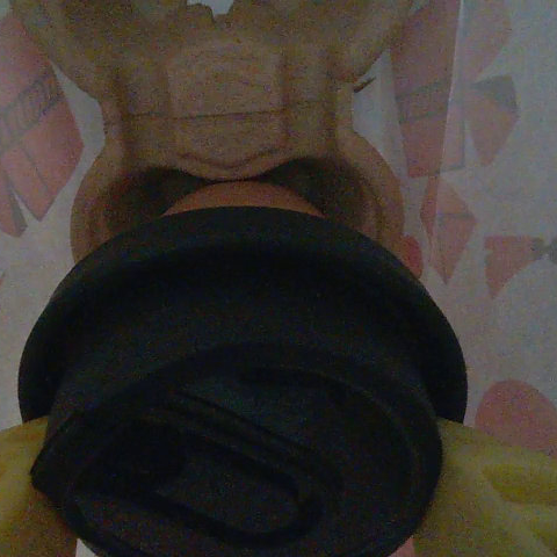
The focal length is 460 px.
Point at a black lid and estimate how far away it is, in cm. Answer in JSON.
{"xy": [240, 370], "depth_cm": 6.3}
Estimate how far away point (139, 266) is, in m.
0.073
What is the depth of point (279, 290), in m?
0.070
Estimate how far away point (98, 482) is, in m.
0.071
